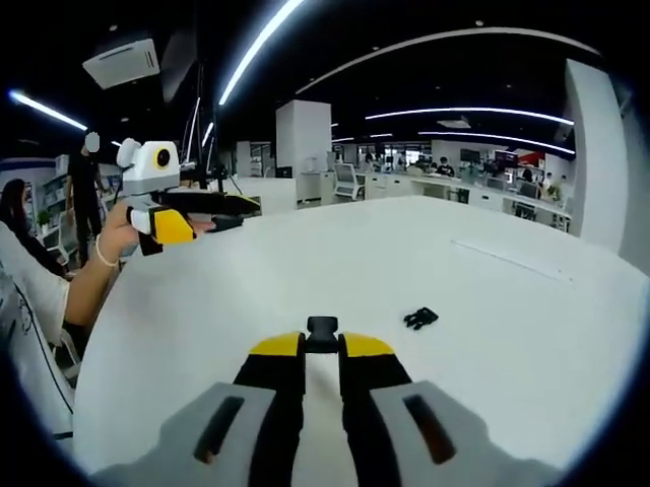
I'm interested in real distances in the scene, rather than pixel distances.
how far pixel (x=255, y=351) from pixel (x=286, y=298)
14.1 centimeters.
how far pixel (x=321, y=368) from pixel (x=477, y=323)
15.8 centimeters.
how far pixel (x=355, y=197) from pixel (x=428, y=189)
113.1 centimeters.
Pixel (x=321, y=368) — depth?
14.0 centimeters.
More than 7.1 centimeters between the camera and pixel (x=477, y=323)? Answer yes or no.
Yes.
